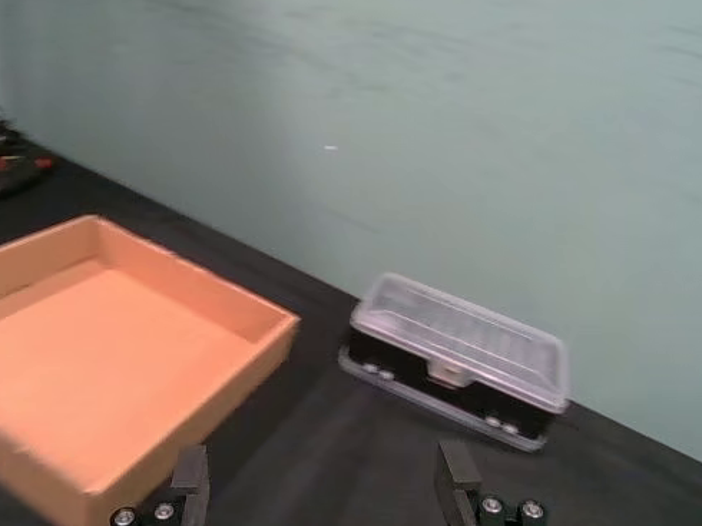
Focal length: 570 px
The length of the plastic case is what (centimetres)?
15.7
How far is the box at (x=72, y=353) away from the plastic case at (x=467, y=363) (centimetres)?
27.5
